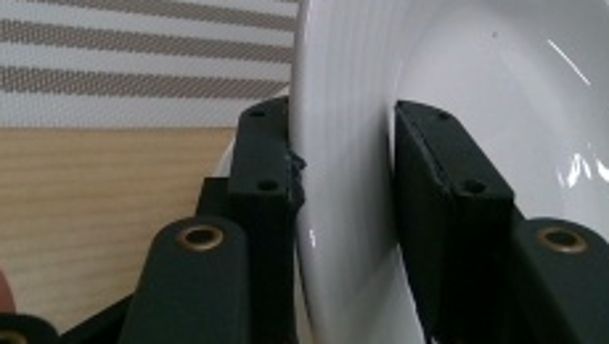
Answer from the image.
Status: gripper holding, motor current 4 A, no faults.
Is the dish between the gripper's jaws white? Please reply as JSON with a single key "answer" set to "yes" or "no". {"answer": "yes"}
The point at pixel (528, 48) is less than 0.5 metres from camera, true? Yes
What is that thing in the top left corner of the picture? It is a woven mat with white and greyish-brown stripes.
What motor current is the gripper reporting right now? The gripper is reporting a motor current of 4 A.
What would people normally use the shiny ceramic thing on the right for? It is normally used for serving or holding food.
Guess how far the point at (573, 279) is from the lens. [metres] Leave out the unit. 0.064
